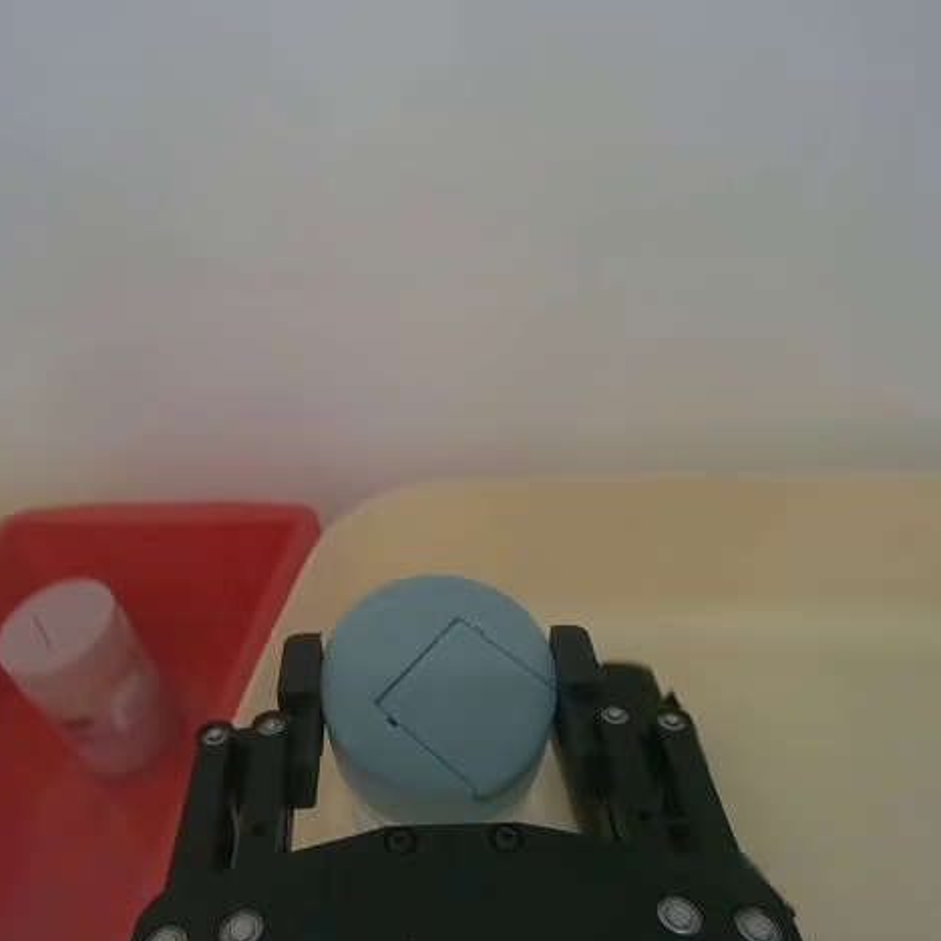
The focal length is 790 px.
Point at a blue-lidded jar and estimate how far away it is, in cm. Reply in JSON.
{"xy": [439, 694], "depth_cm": 15.4}
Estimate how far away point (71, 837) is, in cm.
33.7
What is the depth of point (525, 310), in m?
0.35
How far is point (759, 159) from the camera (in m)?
0.29
